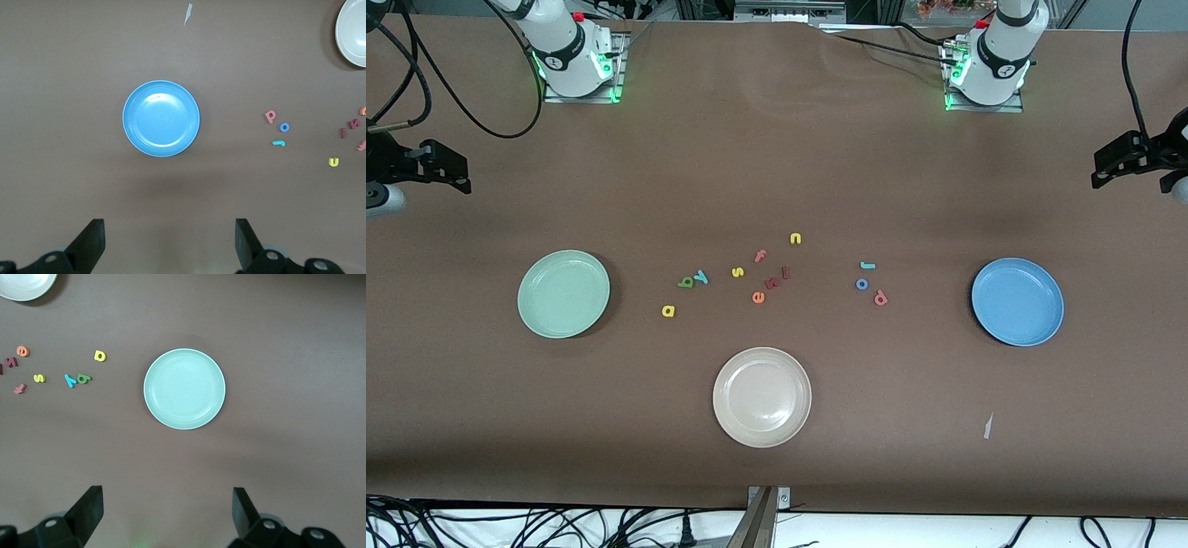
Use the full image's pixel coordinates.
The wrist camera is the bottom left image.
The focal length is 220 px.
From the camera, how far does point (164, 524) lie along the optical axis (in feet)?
2.140

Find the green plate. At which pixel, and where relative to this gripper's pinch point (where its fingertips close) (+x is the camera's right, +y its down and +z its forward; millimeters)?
(184, 388), offset (11, -119, 394)

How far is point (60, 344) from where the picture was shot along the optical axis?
1.803 feet

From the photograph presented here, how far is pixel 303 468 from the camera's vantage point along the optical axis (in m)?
0.600

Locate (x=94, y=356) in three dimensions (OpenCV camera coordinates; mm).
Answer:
(-225, -139, 552)

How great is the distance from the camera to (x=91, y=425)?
1.949ft

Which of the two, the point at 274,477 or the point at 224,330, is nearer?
the point at 224,330

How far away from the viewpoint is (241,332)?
53.1 centimetres

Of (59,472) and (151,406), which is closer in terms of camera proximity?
(151,406)

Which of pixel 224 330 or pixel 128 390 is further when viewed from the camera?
pixel 128 390

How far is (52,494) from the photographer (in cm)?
64.3

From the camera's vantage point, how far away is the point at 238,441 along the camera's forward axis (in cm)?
59.0

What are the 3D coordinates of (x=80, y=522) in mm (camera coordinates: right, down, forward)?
(-55, 59, 117)

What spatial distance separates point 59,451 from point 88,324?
1.160 ft

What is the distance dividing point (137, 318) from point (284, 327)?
0.353 meters

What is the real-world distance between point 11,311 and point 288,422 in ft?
2.451

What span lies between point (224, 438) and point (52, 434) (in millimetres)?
470

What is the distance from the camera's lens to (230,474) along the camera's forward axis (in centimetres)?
61.0
